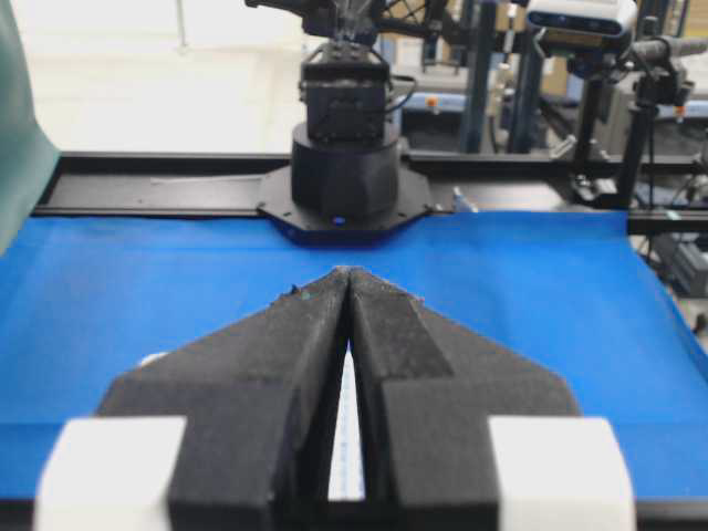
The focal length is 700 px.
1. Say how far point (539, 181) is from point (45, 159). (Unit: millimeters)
about 597 millimeters
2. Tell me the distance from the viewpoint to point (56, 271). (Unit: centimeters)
about 71.2 centimeters
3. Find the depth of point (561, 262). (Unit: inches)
about 28.5 inches
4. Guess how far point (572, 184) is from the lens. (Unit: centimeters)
about 88.4 centimeters
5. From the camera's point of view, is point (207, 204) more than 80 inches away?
nope
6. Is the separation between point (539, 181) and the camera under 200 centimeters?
yep
